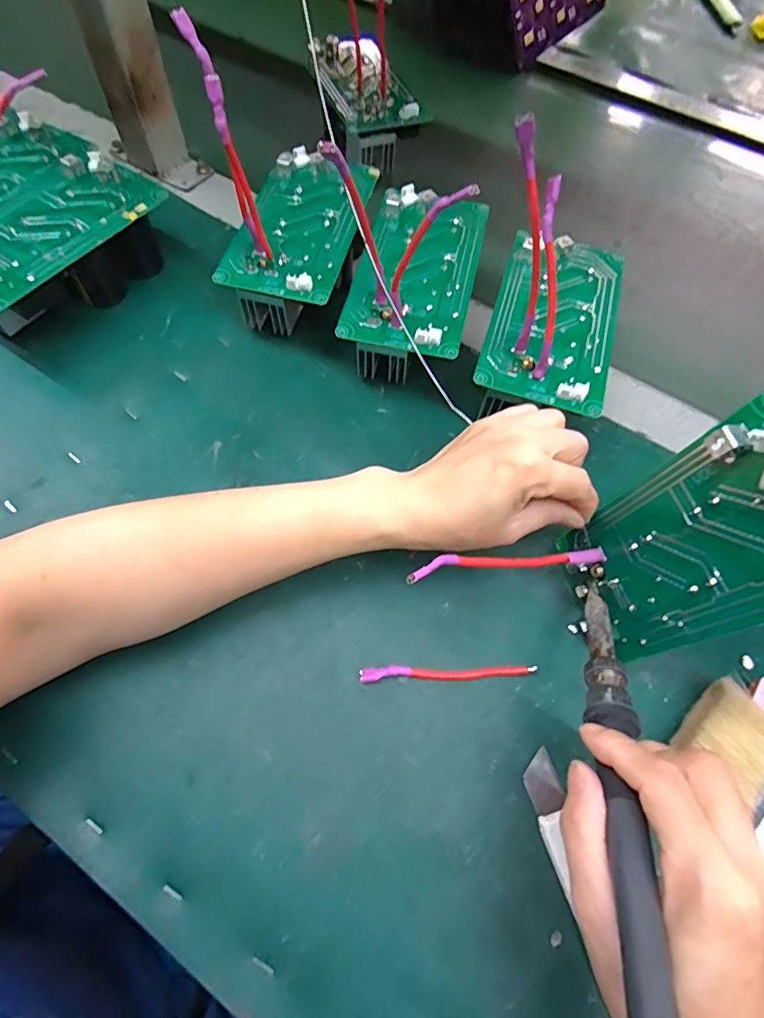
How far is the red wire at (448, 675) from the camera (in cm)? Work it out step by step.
Edges: (358, 674), (537, 670)
True size ≈ 10.0 cm
Apparent size = √((537 - 358)² + (674 - 670)²) = 179 px
Focal length ≈ 500 px
Distance = focal length × true size / apparent size = 500 × 10.0 / 179 = 27.9 cm
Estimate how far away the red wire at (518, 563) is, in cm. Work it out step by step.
Edges: (410, 573), (605, 554)
True size ≈ 10.0 cm
Apparent size = √((605 - 410)² + (573 - 554)²) = 196 px
Distance = focal length × true size / apparent size = 500 × 10.0 / 196 = 25.5 cm
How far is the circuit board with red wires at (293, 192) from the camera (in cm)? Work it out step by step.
Edges: (174, 9), (286, 336)
True size ≈ 24.1 cm
Apparent size = √((286 - 174)² + (336 - 9)²) = 346 px
Distance = focal length × true size / apparent size = 500 × 24.1 / 346 = 34.8 cm
